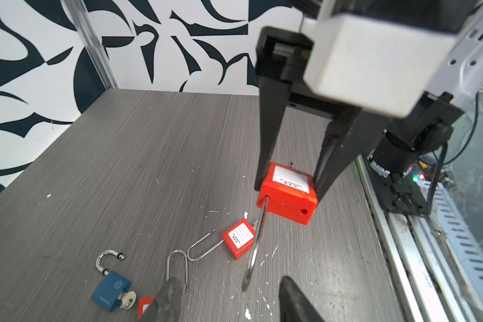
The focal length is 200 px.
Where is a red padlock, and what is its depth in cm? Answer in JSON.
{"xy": [288, 185], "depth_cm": 14.4}
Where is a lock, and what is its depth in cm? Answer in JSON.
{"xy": [112, 295], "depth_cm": 27.2}
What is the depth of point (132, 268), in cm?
30.7
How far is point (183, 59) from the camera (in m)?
0.632
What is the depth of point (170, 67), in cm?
65.6
